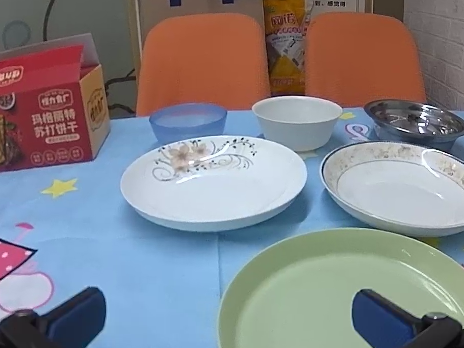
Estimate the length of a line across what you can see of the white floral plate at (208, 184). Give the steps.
Actual span ≈ 17.5 cm
Edge pixels: (121, 191), (306, 176)
Span in the image = √((306 − 121)² + (191 − 176)²) = 186 px
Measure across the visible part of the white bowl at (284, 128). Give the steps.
Actual span ≈ 9.1 cm
Edge pixels: (258, 121), (334, 126)
Span in the image = √((334 − 258)² + (126 − 121)²) = 76 px
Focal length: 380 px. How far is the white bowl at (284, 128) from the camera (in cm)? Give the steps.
Depth = focal length × actual span / span in the image = 380 × 9.1 / 76 = 45.5 cm
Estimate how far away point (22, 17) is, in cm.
135.7
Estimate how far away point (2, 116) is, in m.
0.433
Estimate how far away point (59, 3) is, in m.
1.342
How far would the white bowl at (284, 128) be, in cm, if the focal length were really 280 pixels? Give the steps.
Depth = focal length × actual span / span in the image = 280 × 9.1 / 76 = 33.5 cm
